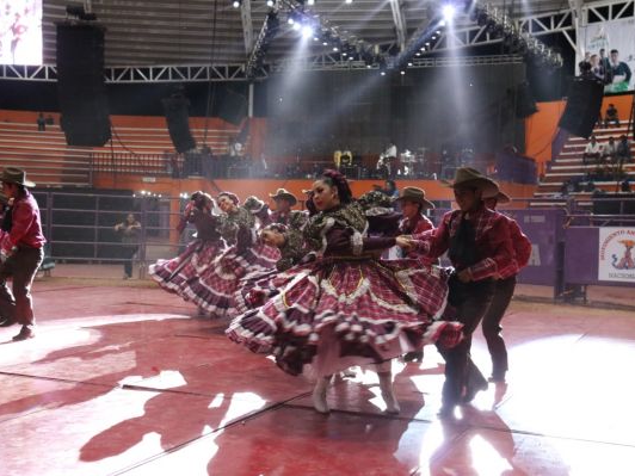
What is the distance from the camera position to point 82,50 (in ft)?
44.4

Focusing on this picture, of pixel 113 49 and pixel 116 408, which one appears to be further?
pixel 113 49

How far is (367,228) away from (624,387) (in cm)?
249

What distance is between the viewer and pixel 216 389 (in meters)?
5.25

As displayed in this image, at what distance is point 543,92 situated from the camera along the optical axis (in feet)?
81.1

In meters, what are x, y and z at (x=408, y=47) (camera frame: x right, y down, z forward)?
(2.98, -6.22, 23.98)

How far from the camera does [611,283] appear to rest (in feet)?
37.3

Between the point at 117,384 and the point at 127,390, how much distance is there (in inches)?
8.7

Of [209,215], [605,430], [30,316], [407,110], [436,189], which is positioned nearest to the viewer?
[605,430]

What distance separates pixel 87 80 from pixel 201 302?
671cm

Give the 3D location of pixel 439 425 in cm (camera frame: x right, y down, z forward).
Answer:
(74, 113, 446)

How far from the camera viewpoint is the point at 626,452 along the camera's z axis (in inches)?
154

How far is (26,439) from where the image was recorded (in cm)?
396

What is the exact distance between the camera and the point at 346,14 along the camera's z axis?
2486cm

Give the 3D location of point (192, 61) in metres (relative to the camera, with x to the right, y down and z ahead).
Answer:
(-4.57, -6.47, 26.97)

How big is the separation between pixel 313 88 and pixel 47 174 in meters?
9.71

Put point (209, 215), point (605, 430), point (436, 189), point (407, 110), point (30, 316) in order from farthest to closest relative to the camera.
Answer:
point (407, 110)
point (436, 189)
point (209, 215)
point (30, 316)
point (605, 430)

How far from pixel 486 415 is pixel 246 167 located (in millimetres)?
17851

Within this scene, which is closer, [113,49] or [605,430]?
[605,430]

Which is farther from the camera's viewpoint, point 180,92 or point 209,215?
point 180,92

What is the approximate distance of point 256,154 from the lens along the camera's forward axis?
90.0 ft

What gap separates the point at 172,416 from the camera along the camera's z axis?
4480mm

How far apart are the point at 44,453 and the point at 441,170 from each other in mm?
18416
